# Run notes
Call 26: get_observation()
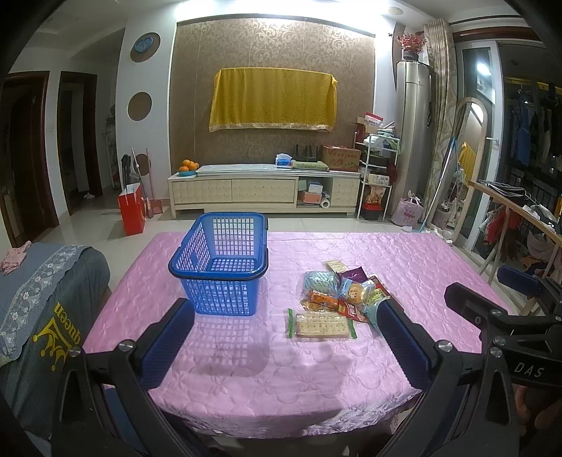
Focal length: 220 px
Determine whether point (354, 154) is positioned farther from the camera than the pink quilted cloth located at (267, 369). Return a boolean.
True
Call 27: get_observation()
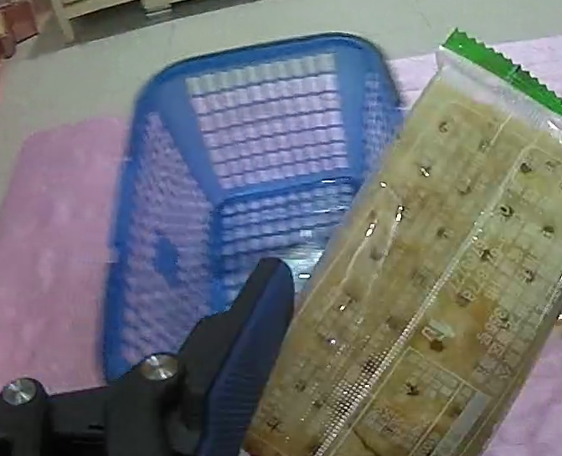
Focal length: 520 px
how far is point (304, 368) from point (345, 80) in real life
Estimated: 30 cm.
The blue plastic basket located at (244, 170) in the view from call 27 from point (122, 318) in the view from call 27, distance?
Roughly 21 cm.
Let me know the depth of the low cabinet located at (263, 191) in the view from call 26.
Around 179 cm.
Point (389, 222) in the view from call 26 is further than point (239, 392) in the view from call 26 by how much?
Close to 167 cm.
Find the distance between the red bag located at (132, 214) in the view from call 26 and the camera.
The red bag located at (132, 214) in the view from call 26 sits about 142 cm away.
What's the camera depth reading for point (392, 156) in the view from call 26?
Close to 173 cm.
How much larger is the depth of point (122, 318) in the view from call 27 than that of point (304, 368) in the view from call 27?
It's 14 cm deeper.
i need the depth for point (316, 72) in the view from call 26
The camera is 158 cm from point (316, 72) in the view from call 26.
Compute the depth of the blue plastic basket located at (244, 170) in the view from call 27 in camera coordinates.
I'd estimate 43 cm.
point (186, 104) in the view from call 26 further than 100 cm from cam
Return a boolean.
True
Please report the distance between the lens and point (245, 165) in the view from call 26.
188 cm or so.
